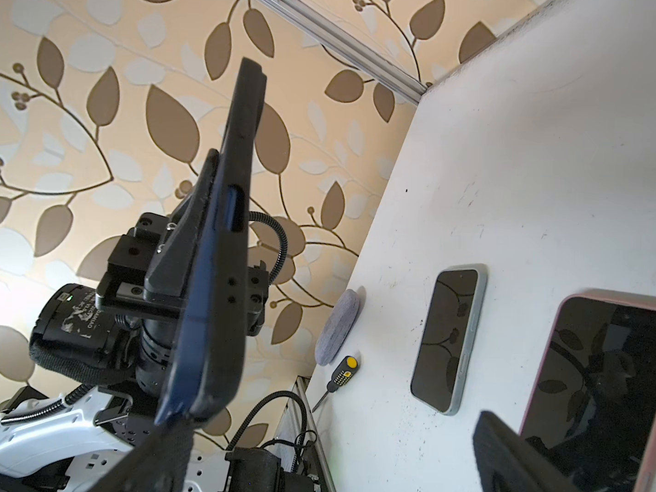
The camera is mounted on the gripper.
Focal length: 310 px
Q: Is the pale-rimmed phone at (449, 334) to the right of the pink case at (605, 400) or to the left of it, in the image?
A) left B) right
A: A
Q: Does pushing the gripper 30 millimetres ahead make its fingertips overshoot the pink case at (605, 400)?
A) Yes B) No
A: B
Q: compared to the pale-rimmed phone at (449, 334), is the pink case at (605, 400) farther from or closer to the camera?
A) farther B) closer
A: B
